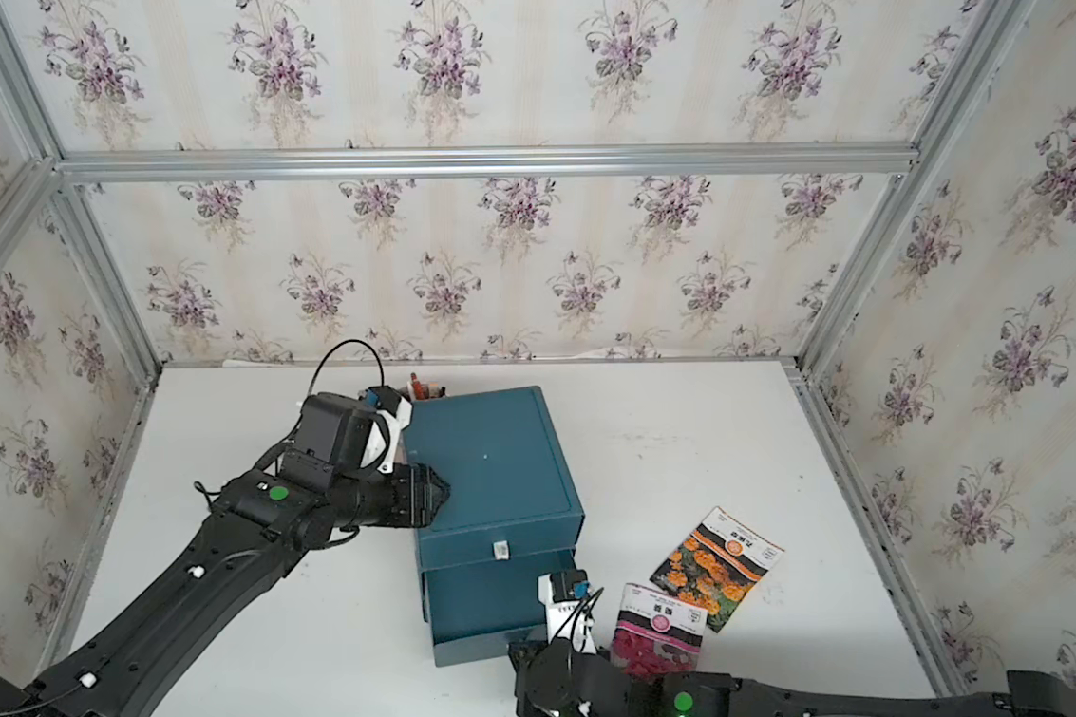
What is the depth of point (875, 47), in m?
0.878
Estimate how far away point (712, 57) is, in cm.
89.2
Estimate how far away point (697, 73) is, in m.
0.906
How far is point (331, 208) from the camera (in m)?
1.035
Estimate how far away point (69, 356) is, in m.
1.038
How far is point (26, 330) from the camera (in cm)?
92.7
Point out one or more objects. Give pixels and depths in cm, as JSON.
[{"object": "aluminium frame back bar", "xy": [348, 158], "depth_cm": 96.9}]
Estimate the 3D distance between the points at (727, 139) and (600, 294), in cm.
30.2
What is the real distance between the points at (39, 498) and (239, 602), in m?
0.600
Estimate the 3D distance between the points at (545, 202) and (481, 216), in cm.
10.0
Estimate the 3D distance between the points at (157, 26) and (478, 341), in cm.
65.3
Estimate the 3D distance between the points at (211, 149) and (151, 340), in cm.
39.0
